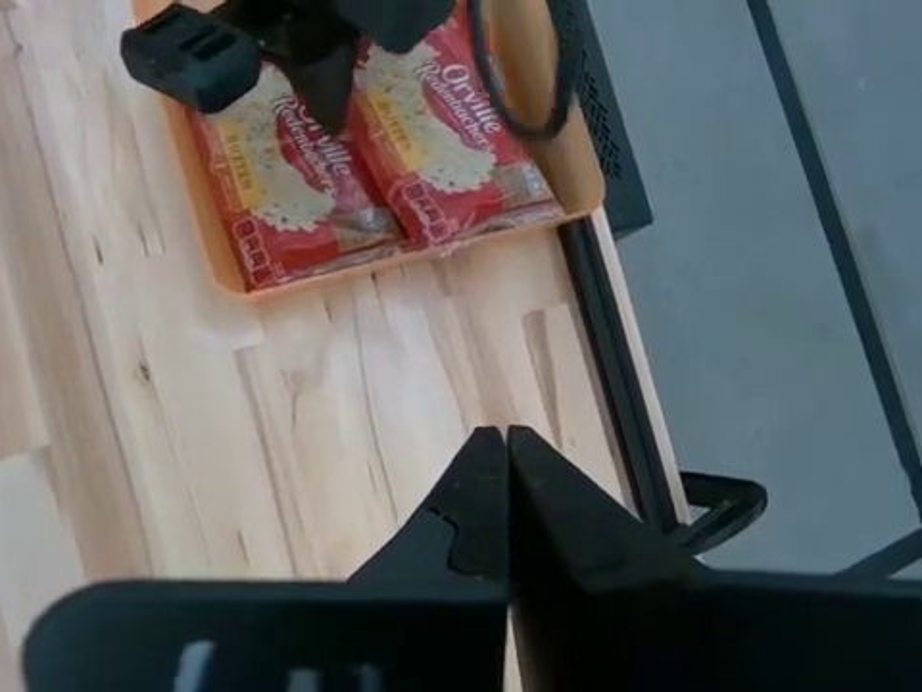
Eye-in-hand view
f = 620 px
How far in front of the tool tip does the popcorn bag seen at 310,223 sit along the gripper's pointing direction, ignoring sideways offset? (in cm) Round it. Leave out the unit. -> 26
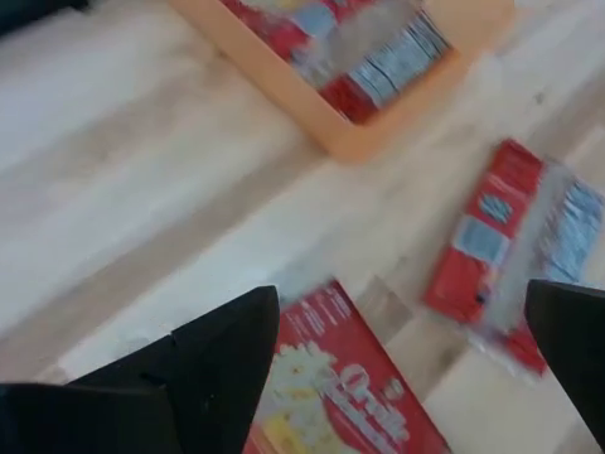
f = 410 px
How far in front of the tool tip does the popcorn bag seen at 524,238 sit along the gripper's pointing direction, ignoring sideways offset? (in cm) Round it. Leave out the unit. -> 21
